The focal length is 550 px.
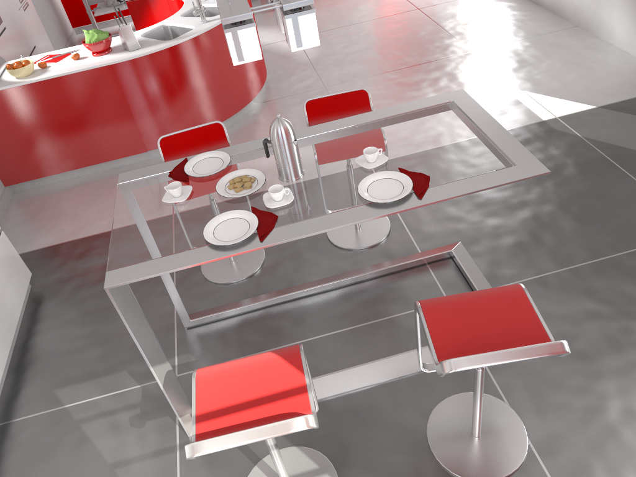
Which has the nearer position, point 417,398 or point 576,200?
point 417,398

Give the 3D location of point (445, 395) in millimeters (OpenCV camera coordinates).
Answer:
(591, 727, 2552)

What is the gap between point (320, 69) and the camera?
5.64m

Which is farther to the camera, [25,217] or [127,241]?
[25,217]

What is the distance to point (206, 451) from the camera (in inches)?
62.3

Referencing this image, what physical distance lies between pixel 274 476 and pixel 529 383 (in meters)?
1.22

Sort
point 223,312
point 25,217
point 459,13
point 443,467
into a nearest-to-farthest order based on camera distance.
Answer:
point 443,467 < point 223,312 < point 25,217 < point 459,13

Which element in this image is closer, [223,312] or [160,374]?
[160,374]

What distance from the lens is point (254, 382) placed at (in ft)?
6.11

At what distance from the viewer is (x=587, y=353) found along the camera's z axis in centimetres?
261

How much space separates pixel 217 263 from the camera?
3511 millimetres

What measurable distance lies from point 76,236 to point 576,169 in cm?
354

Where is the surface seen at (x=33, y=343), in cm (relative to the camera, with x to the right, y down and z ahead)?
(-167, 62, 323)

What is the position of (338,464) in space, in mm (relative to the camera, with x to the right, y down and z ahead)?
(87, 974, 2377)

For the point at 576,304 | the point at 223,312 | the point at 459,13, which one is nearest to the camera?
the point at 576,304

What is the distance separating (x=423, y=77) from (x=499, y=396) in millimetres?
3432

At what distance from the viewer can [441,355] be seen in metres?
1.83

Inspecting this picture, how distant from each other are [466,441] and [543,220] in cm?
159

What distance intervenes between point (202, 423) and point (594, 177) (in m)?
3.02

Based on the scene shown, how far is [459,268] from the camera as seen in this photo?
3.14 meters

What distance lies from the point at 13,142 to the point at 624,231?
14.4 feet

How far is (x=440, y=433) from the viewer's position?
7.88ft

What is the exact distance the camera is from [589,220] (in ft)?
10.8
